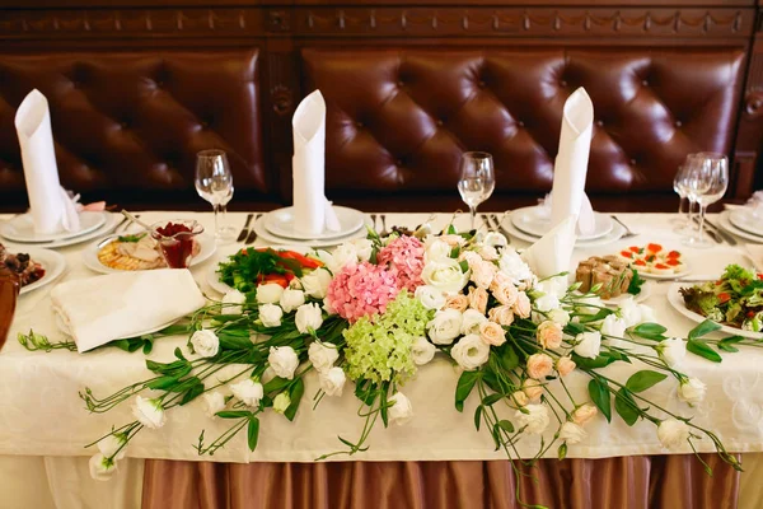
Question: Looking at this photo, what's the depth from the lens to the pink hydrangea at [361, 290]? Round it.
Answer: Roughly 180 cm.

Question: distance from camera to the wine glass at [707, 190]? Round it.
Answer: Roughly 233 cm.

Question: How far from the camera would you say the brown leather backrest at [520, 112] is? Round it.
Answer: Roughly 334 cm.

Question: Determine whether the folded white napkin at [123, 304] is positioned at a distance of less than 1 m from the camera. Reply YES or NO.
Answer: NO.

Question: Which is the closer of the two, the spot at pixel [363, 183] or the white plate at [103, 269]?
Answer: The white plate at [103, 269].

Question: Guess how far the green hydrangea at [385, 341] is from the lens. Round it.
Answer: Roughly 176 cm.

